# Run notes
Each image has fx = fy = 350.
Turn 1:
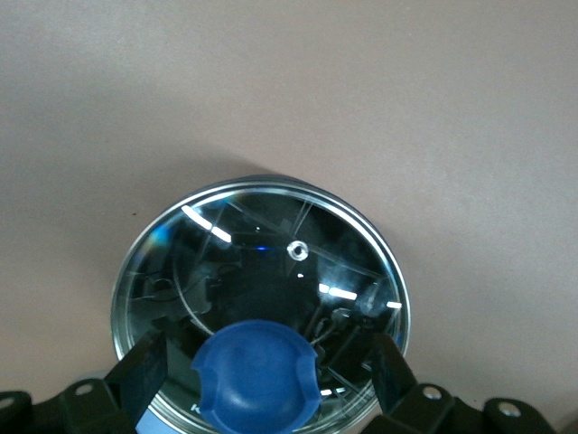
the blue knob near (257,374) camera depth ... 16 cm
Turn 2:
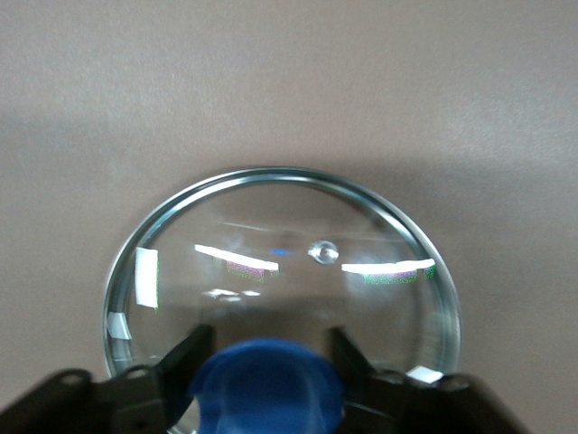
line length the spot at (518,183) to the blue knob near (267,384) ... 15 cm
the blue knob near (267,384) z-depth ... 12 cm
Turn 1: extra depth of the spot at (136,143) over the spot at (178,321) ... 5 cm
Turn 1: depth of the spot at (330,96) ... 25 cm
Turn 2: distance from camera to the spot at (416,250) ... 17 cm
